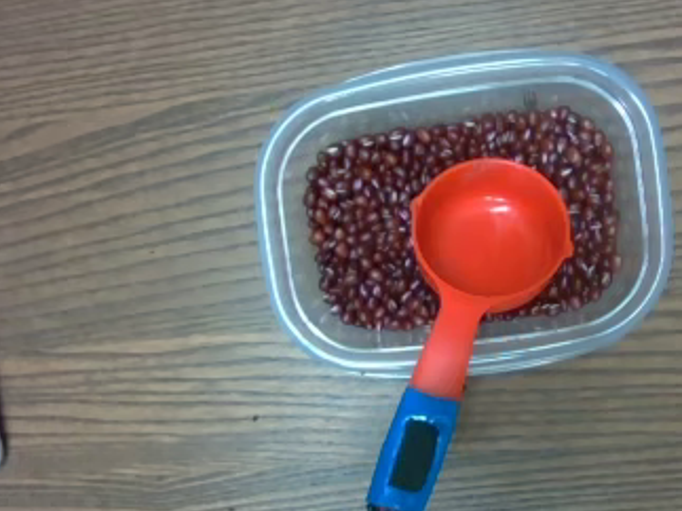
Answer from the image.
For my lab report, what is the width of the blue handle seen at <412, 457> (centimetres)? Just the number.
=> 2.2
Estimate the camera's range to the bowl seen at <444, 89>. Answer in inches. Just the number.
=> 10.5
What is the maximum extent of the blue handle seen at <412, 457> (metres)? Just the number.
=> 0.044
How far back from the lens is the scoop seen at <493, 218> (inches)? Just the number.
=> 11.2
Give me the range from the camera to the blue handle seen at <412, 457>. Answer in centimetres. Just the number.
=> 25.6
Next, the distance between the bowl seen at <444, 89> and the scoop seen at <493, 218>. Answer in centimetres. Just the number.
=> 5.5
